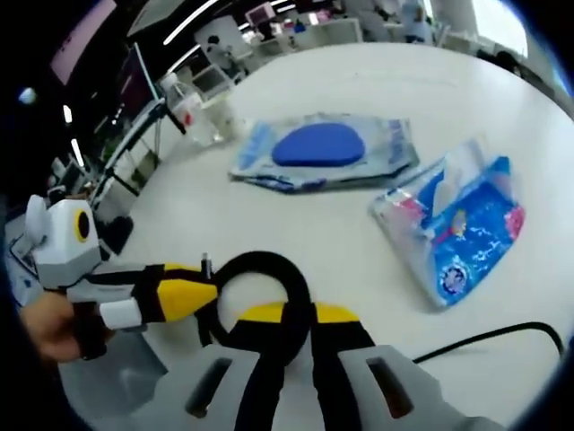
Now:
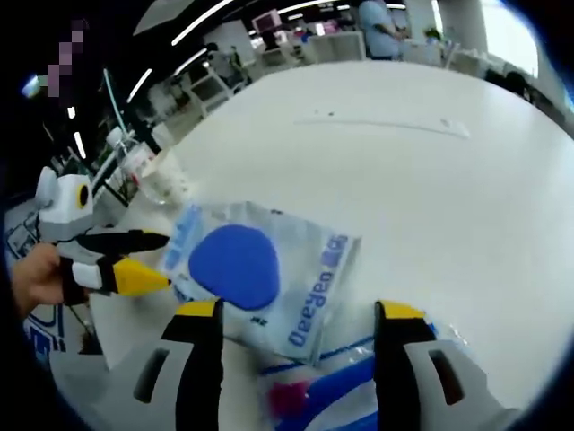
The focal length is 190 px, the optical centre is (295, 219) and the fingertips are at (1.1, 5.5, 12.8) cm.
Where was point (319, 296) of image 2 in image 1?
[399, 139]
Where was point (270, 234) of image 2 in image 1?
[347, 124]
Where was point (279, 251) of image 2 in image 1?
[358, 130]
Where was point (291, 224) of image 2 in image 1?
[361, 118]
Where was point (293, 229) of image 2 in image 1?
[363, 120]
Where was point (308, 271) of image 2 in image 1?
[383, 136]
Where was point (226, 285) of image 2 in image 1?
[316, 154]
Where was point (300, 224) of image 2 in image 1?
[366, 117]
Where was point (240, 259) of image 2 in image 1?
[327, 138]
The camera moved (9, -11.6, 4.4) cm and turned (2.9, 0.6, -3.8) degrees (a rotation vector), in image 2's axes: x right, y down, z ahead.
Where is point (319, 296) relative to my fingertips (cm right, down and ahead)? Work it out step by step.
Match in image 1: (399, 139)
Lens distortion: too large to triangulate
Depth by eye ≈ 11.8 cm
Right of the camera ≈ 1.6 cm
Down from the camera ≈ 5.1 cm
Offset = (right, down, depth) - fingertips = (1.6, 5.1, 11.8) - (1.1, 5.5, 12.8) = (0.5, -0.4, -1.0) cm
Would the fingertips close on that exact spot? yes
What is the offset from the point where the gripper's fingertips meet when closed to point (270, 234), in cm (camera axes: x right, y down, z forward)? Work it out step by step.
Match in image 1: (347, 124)
Lens distortion: too large to triangulate
Depth by eye ≈ 17.1 cm
Right of the camera = (x - centre x) * depth / focal length = (270 - 295) * 17.1 / 190 = -2.3 cm
Down from the camera = (y - centre y) * depth / focal length = (234 - 219) * 17.1 / 190 = 1.4 cm
Offset = (right, down, depth) - fingertips = (-2.3, 1.4, 17.1) - (1.1, 5.5, 12.8) = (-3.4, -4.1, 4.3) cm
Would the fingertips close on that exact spot? no
